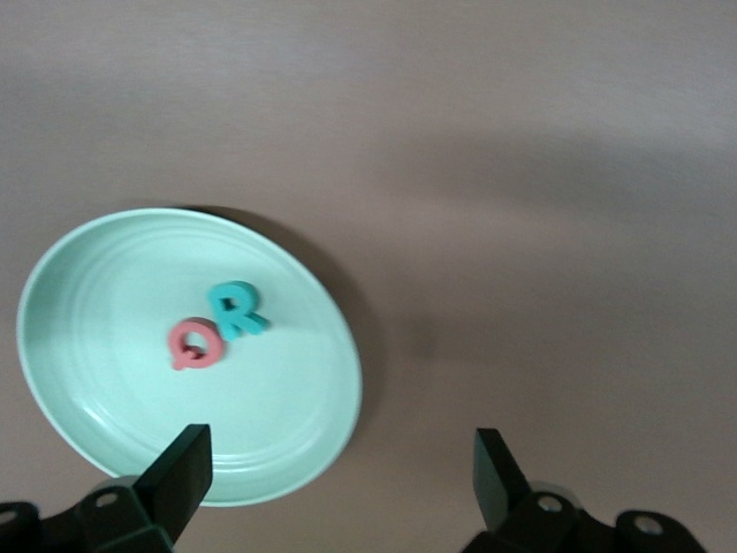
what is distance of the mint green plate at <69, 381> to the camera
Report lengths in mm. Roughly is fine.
277 millimetres

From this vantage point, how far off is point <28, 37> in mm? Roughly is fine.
223 millimetres

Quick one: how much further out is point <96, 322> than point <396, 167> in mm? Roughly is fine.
36 millimetres

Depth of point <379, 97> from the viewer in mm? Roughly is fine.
225 millimetres

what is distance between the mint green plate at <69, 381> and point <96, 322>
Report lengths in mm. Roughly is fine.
43 millimetres

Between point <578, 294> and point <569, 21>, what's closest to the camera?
point <569, 21>

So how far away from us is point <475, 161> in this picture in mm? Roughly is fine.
234 millimetres

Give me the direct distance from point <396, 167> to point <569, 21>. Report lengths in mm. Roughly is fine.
106 millimetres

